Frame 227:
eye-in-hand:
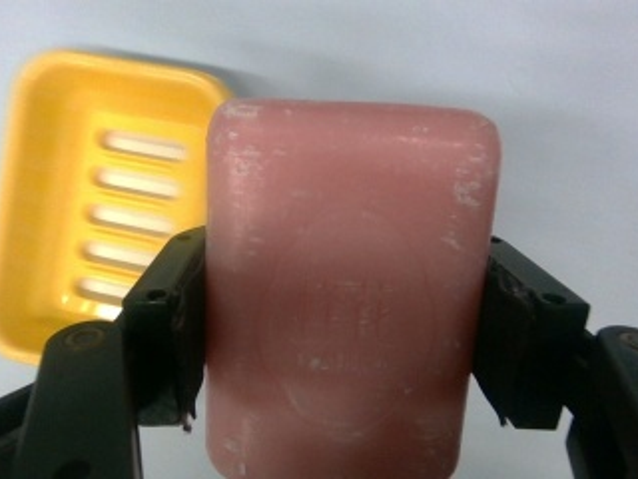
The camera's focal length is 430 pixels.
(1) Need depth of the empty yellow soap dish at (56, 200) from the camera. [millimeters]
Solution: I'd say 187 millimetres.
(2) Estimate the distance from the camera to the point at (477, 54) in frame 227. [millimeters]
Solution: The point at (477, 54) in frame 227 sits about 201 millimetres away.
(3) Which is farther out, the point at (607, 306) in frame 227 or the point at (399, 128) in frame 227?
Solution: the point at (607, 306) in frame 227
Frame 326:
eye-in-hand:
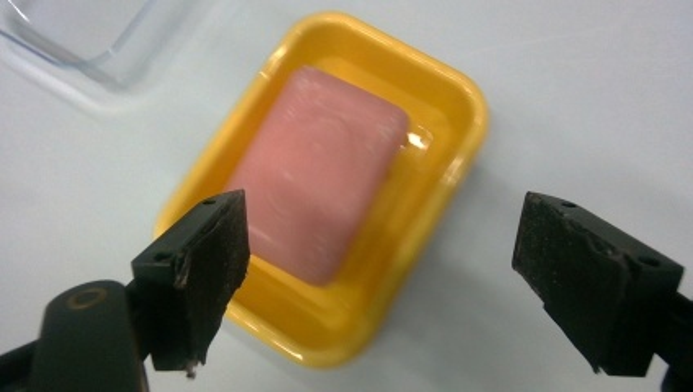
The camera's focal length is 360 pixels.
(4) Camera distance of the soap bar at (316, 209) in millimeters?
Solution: I'd estimate 131 millimetres.
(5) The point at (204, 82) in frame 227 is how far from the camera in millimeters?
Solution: Estimated at 165 millimetres.
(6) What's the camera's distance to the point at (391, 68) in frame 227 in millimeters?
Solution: It's about 202 millimetres away.
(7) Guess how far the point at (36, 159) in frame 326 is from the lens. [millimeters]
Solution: I'd say 180 millimetres.
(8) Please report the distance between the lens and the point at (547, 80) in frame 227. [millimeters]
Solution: The camera is 202 millimetres from the point at (547, 80) in frame 227.
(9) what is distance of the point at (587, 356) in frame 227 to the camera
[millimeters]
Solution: It's roughly 69 millimetres from the lens.
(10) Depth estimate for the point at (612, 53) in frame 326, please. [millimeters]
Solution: It's roughly 187 millimetres from the lens.
